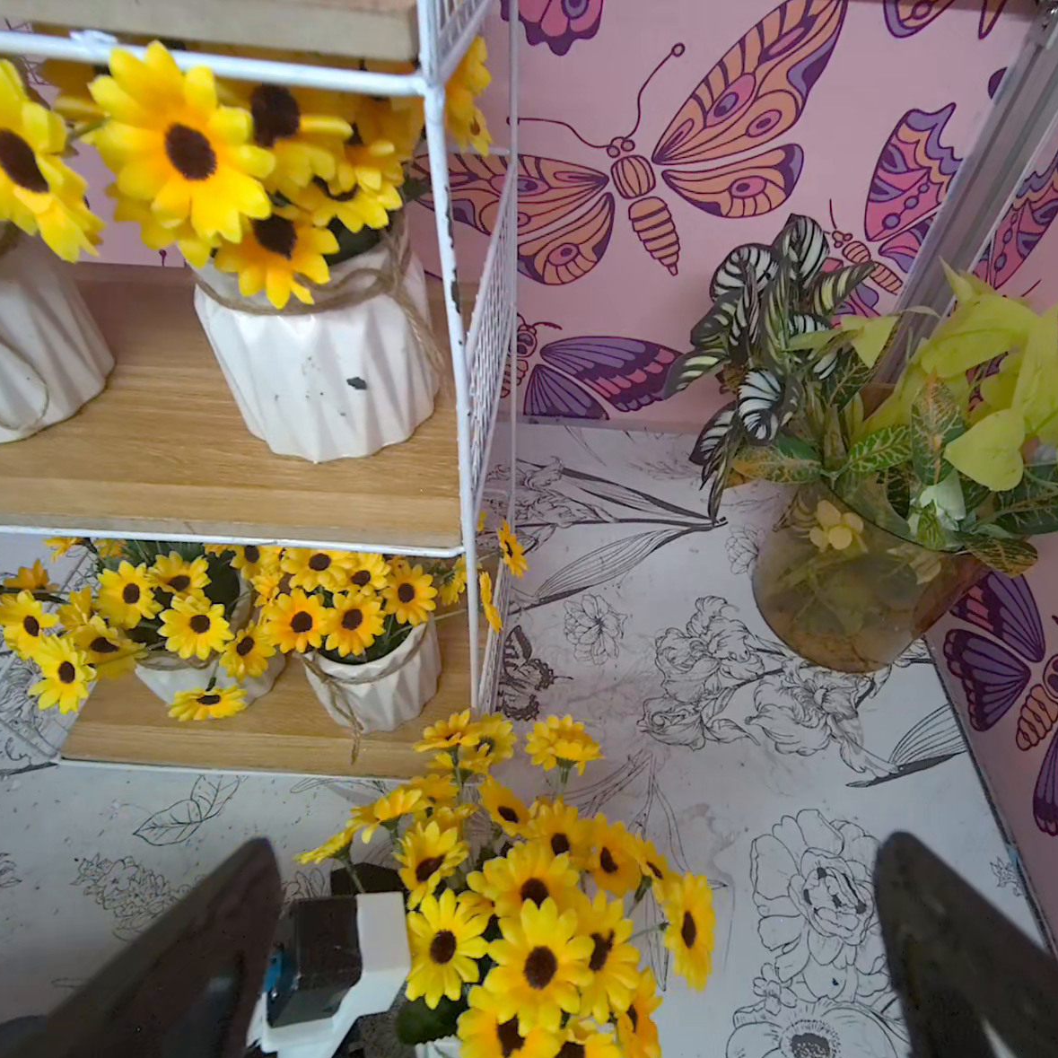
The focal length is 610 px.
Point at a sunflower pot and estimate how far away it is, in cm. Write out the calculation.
Pixel: (332, 368)
Opposite edges: (223, 372), (431, 336)
Size in the image = sqrt((431 - 223)**2 + (372 - 336)**2) = 211 px
Actual size ~ 8.2 cm
Depth = focal length * actual size / size in the image = 610 * 8.2 / 211 = 23.7 cm
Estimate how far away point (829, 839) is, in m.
0.43
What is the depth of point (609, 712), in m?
0.47
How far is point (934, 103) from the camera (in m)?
0.49
